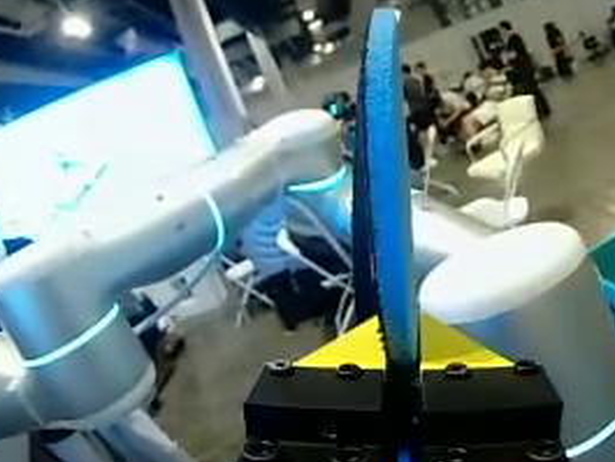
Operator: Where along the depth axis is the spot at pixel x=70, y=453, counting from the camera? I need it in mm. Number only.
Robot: 1452
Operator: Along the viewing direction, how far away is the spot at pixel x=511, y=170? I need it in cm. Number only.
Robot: 258.2
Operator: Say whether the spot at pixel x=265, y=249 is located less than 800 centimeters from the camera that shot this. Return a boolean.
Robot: True
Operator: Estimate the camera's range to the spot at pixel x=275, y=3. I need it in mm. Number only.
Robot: 6527
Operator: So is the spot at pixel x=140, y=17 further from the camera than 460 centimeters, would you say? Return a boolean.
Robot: True
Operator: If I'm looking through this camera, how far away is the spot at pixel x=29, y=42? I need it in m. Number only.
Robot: 5.288
